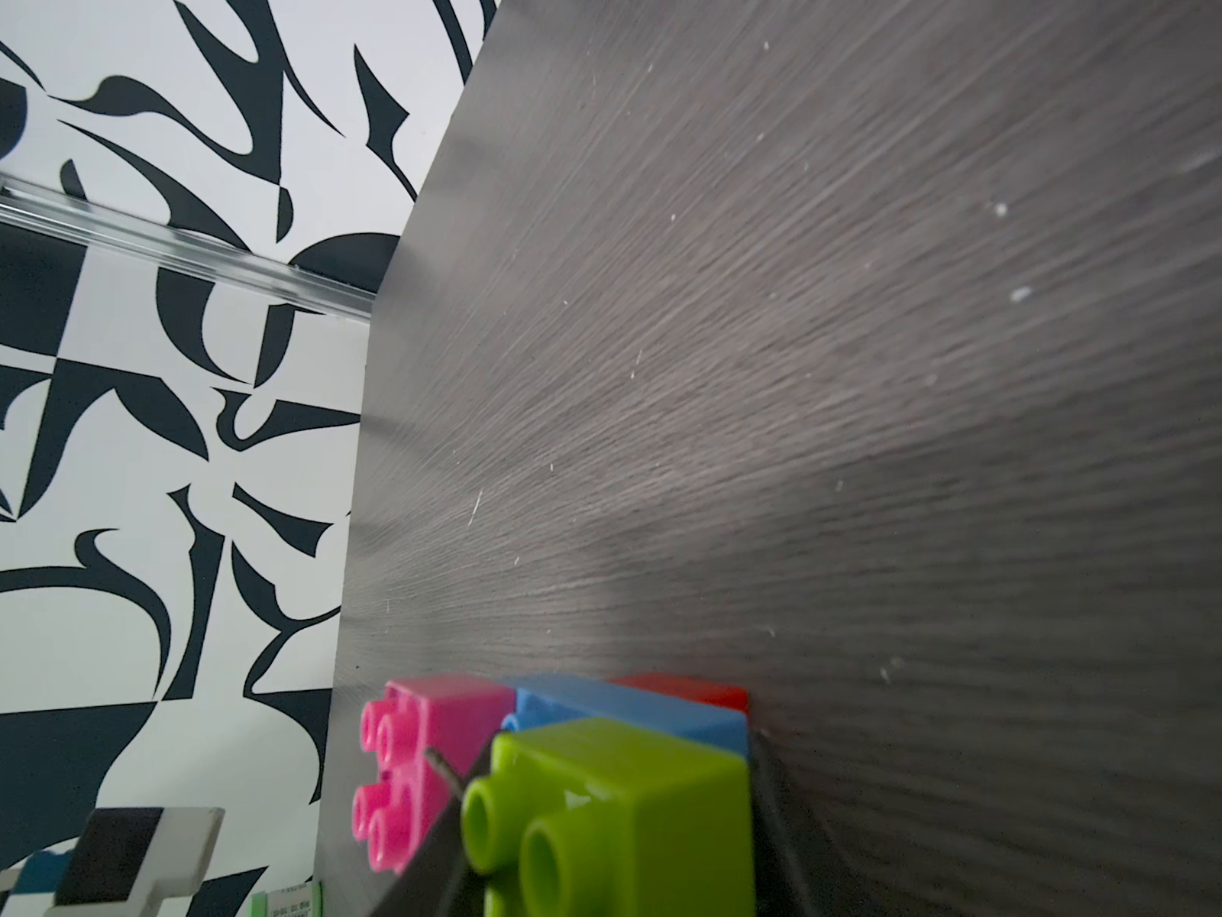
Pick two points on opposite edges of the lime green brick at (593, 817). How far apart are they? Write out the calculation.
Actual size ≈ 3.8 cm
Endpoints: (462, 817), (750, 817)
Size in the image = 750 - 462 = 288 px
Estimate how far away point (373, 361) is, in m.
0.68
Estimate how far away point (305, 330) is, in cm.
70.1
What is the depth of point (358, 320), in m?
0.74
